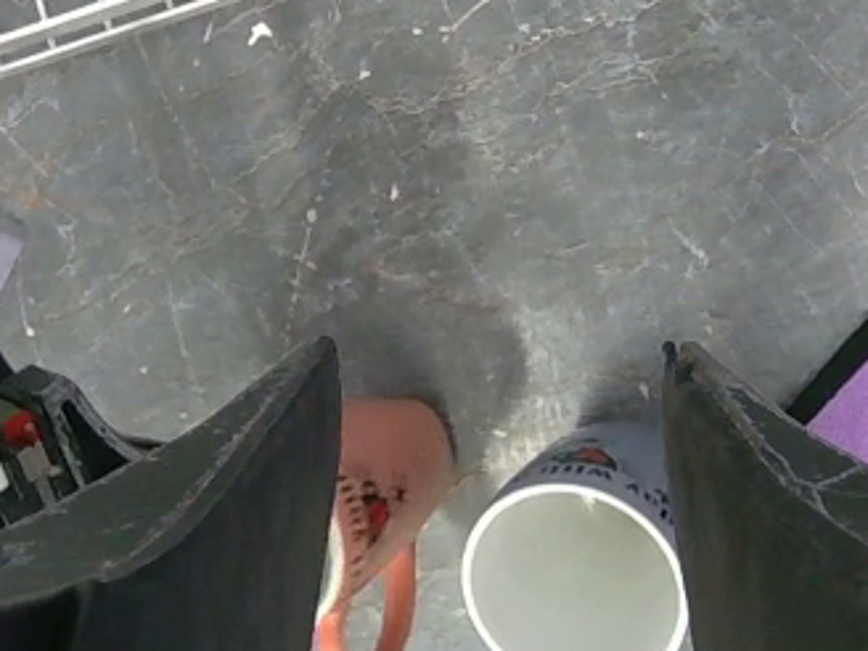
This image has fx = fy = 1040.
Asked to hand over the right-hand one of the two as seen in the picture, which would you give, the grey-blue mug at (578, 575) or the orange mug at (395, 469)? Answer: the grey-blue mug
If a spotlight sweeping sideways lit the grey-blue mug at (578, 575) first and then the orange mug at (395, 469), which way was it moving, right or left? Answer: left
